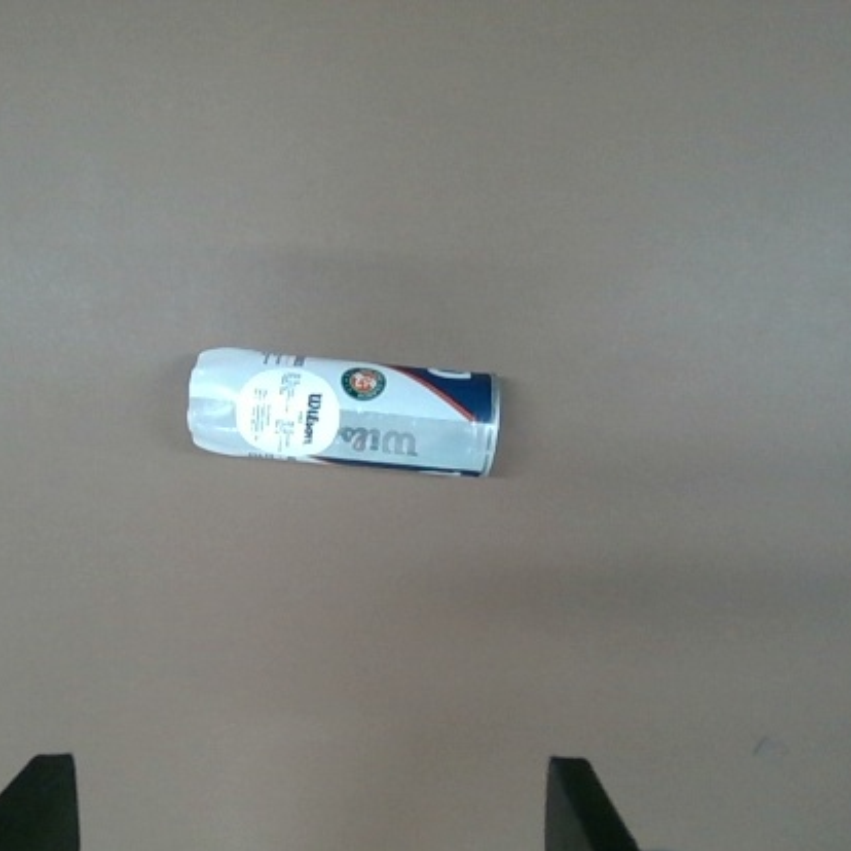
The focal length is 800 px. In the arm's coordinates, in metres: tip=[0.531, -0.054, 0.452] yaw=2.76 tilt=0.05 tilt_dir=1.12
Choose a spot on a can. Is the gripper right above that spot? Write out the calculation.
Can: at (262, 405)
Going straight down, the gripper lands at: (351, 503)
Gap right in the image ≈ -0.056 m
Gap up in the image ≈ 0.077 m
Image right, in the arm's axes = (cos(yaw), sin(yaw)) = (cos(2.76), sin(2.76)) = (-0.928, 0.372)
Image up, in the arm's axes = (-sin(yaw), cos(yaw)) = (-0.372, -0.928)
Move = gap right · image right + gap up · image up = -0.056 · (-0.928, 0.372) + 0.077 · (-0.372, -0.928) = (0.023, -0.092) m
New position = tip + move = (0.531, -0.054) + (0.023, -0.092) = (0.554, -0.146) m
Length of the move = √(0.023² + (-0.092)²) = 0.095 m
Lined up (within 0.02 m)? 0.095 ≥ 0.02, so no
